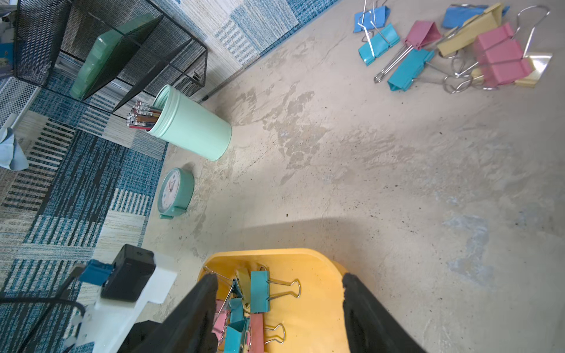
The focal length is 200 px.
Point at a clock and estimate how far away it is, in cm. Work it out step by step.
Position in the image: (177, 188)
Edges: (167, 218), (183, 170)
Size in pixels = √((183 - 167)² + (218 - 170)²) = 51 px
True size ≈ 12.9 cm
Depth = focal length · true size / size in pixels = 200 · 12.9 / 51 = 50.6 cm
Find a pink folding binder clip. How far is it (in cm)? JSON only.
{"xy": [424, 33], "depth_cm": 24.0}
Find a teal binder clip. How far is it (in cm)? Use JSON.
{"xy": [262, 297], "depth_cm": 29.0}
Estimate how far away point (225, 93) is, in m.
0.60
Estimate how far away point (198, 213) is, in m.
0.49
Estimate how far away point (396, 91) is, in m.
0.27
